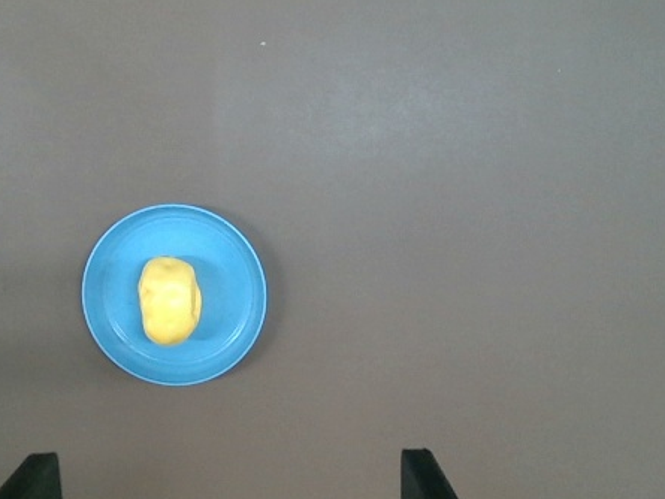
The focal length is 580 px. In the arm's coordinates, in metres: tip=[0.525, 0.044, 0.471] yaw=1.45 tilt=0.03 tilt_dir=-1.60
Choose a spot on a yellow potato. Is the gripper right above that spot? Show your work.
Yellow potato: at (171, 299)
Where the gripper would land: (267, 253)
Gap right in the picture: about -0.096 m
Gap up in the picture: about -0.038 m
Picture right, in the arm's axes = (cos(yaw), sin(yaw)) = (cos(1.45), sin(1.45)) = (0.121, 0.993)
Picture up, in the arm's axes = (-sin(yaw), cos(yaw)) = (-0.993, 0.121)
Move = gap right * picture right + gap up * picture up = -0.096 * (0.121, 0.993) + (-0.038) * (-0.993, 0.121) = (0.026, -0.100) m
Goal = tip + move = (0.525, 0.044) + (0.026, -0.100) = (0.551, -0.056) m
Distance to move = sqrt(0.026^2 + (-0.100)^2) = 0.103 m
Lined up (within 0.02 m)? 0.103 >= 0.02, so no
